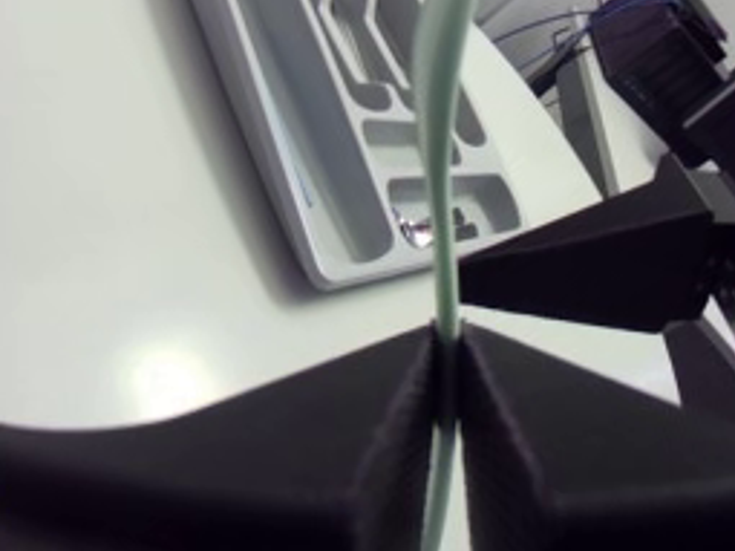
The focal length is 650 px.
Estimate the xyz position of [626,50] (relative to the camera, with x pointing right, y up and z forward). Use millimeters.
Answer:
(524, 448, 1192)

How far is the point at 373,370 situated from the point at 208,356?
0.972ft

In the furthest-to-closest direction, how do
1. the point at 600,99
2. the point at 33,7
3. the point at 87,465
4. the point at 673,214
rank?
the point at 600,99
the point at 33,7
the point at 673,214
the point at 87,465

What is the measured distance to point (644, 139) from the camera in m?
1.22

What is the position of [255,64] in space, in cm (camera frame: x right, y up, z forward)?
(-7.8, 14.0, 42.2)

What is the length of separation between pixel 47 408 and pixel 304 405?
267mm

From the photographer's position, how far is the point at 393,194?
0.51m

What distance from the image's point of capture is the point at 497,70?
0.85 m

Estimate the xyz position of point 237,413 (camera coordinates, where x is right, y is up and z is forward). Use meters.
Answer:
(-0.013, -0.014, 0.062)

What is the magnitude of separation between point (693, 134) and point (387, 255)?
0.88 metres

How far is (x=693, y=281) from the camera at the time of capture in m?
0.17

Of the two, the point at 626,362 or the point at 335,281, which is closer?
the point at 335,281

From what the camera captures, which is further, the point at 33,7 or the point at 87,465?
the point at 33,7

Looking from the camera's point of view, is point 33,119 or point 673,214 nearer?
point 673,214

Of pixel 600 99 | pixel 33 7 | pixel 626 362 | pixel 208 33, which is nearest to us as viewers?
pixel 33 7

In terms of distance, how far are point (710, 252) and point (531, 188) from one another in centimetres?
58.6

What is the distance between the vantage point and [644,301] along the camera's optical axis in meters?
0.18

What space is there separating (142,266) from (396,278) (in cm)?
20.7

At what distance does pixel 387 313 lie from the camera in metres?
0.47

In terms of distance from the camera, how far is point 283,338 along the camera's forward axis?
40.1 cm

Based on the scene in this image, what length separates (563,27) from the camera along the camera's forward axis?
1.46 m

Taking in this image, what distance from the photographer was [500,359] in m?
0.08

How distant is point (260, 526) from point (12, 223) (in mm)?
324
